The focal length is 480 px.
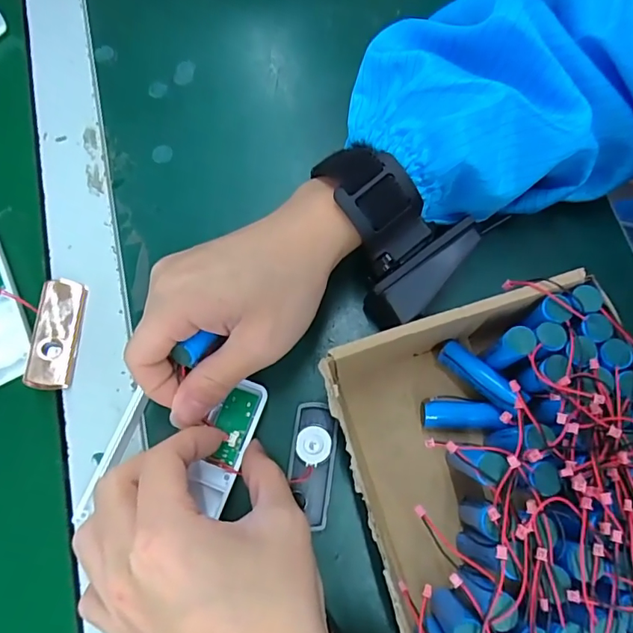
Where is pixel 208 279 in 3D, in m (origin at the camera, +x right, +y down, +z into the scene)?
(-0.047, -0.016, 0.215)

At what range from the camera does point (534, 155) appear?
0.227 m

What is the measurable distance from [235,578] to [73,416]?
14.9 cm

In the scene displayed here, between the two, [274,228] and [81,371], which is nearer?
[274,228]

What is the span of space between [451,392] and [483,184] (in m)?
0.111

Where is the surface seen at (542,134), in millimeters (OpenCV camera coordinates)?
(105, -84, 221)

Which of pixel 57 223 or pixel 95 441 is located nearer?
pixel 95 441

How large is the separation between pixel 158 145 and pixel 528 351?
258 mm

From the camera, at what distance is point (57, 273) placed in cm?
29.6

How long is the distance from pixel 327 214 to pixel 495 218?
10.8 centimetres

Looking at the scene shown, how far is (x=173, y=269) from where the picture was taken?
0.218m

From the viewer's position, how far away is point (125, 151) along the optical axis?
32.0cm

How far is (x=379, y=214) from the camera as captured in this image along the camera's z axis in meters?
0.231

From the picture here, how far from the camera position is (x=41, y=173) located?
31.8cm

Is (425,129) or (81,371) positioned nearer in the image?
(425,129)

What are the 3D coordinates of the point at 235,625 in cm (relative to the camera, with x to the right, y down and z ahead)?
(-2.8, 10.5, 16.7)

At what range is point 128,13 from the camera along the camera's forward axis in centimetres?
36.7

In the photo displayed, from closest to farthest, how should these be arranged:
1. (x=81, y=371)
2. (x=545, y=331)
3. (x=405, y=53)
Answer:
1. (x=545, y=331)
2. (x=405, y=53)
3. (x=81, y=371)

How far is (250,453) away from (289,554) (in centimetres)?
6.1

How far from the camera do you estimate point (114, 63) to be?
1.126ft

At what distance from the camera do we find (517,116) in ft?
0.724

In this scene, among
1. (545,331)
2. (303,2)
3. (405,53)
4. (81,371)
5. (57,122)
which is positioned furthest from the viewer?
(303,2)

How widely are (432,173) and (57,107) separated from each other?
262 millimetres
